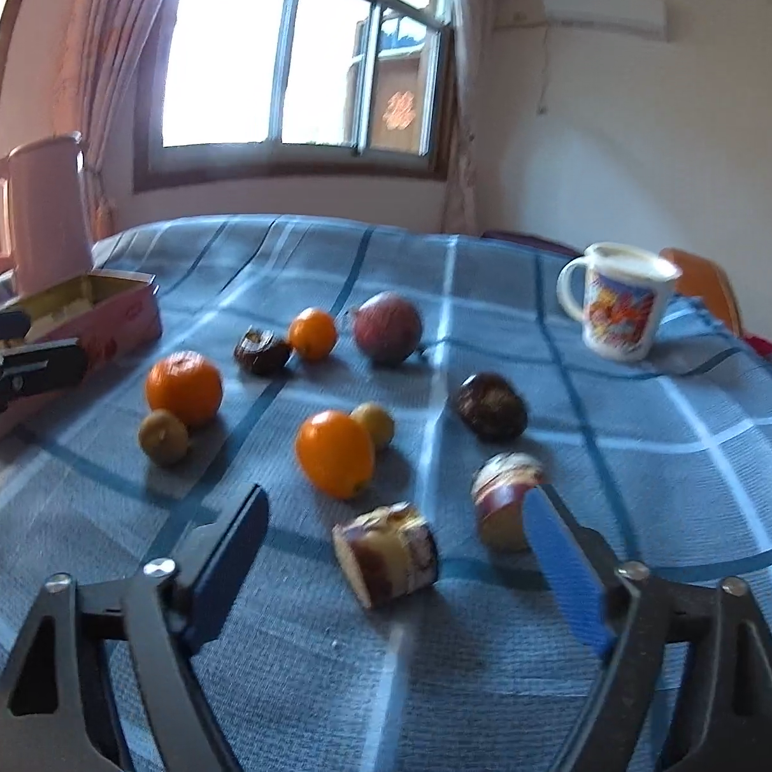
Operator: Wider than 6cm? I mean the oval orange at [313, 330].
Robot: No
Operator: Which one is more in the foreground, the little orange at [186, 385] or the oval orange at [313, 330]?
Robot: The little orange
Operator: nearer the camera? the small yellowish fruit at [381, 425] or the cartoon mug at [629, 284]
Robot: The small yellowish fruit
